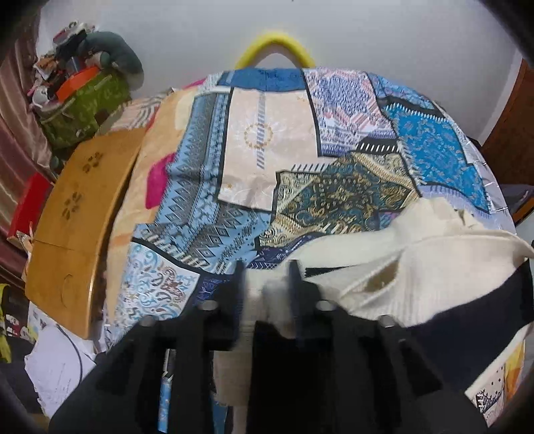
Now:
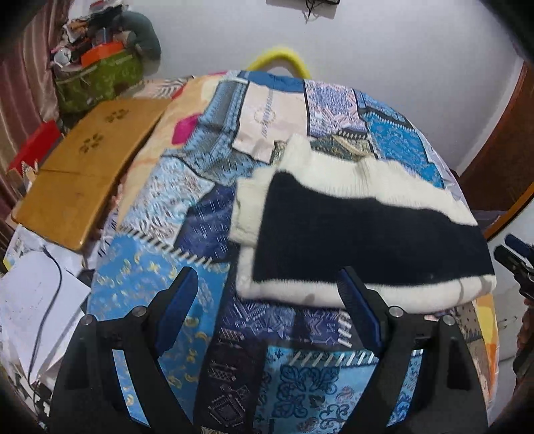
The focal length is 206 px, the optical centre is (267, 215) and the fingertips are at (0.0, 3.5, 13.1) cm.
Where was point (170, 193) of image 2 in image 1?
[145, 309]
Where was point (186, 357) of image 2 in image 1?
out of view
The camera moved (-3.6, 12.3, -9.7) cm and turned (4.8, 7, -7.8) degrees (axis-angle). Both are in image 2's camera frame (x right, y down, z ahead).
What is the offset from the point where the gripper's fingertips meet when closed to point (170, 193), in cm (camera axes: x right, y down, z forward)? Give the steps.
Same point in image 1: (145, 309)
Lens distortion: too large to triangulate
Depth by eye ≈ 24.6 cm
Right of the camera ≈ -12.7 cm
Down from the camera ≈ -2.8 cm
From the fingertips = (right, down, depth) − fingertips = (-12.7, -2.8, 24.6) − (0.0, 3.5, 13.1) = (-12.7, -6.3, 11.5) cm
Would the fingertips close on that exact spot? no
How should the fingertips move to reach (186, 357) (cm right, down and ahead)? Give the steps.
Same point in image 1: out of view, so can't triangulate
Depth by eye ≈ 14.4 cm
Right of the camera ≈ -7.4 cm
Down from the camera ≈ 13.0 cm
From the fingertips = (right, down, depth) − fingertips = (-7.4, 13.0, 14.4) − (0.0, 3.5, 13.1) = (-7.4, 9.5, 1.3) cm
Would the fingertips close on that exact spot? no
